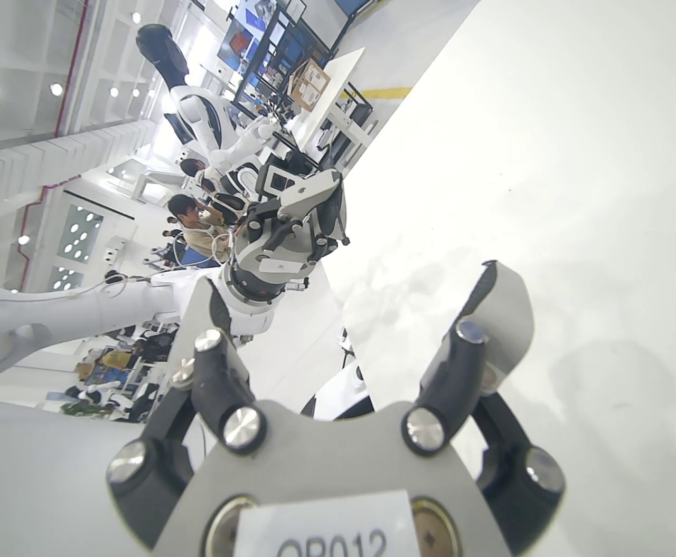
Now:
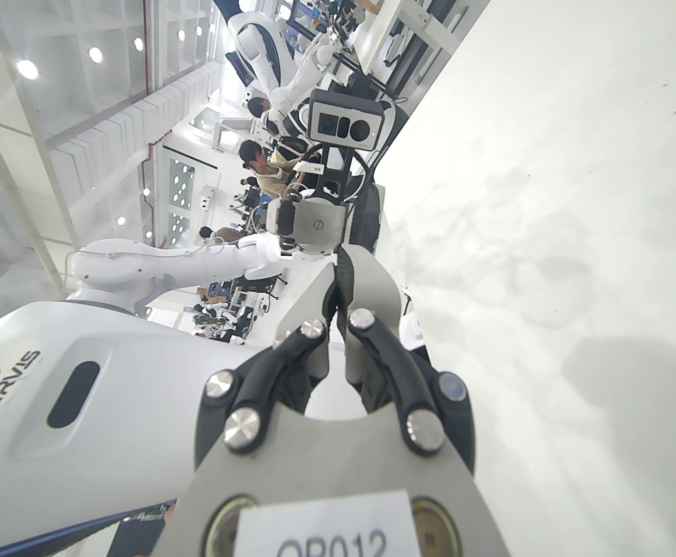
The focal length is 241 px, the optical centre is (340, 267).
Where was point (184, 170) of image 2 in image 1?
[88, 218]
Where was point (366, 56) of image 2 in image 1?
[301, 140]
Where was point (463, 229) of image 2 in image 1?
[395, 271]
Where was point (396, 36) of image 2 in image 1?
[326, 130]
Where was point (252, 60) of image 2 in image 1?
[193, 123]
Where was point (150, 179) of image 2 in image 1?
[34, 226]
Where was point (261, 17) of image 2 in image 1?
[206, 93]
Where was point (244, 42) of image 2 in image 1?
[186, 108]
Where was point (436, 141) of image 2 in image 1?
[365, 202]
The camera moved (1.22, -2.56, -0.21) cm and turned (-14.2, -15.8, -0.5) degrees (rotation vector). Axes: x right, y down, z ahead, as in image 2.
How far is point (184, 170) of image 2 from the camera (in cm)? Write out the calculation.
Same point in image 1: (88, 218)
Lens distortion: too large to triangulate
Depth by eye: about 477.6 cm
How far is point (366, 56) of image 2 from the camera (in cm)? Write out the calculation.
Same point in image 1: (301, 140)
Lens distortion: small
Corrected for the turn = (301, 140) rotated by (14.2, 15.8, 0.5) degrees = (369, 51)
Shift in y = 51 - 56 = -5 px, too small to triangulate
Depth by eye: about 127.7 cm
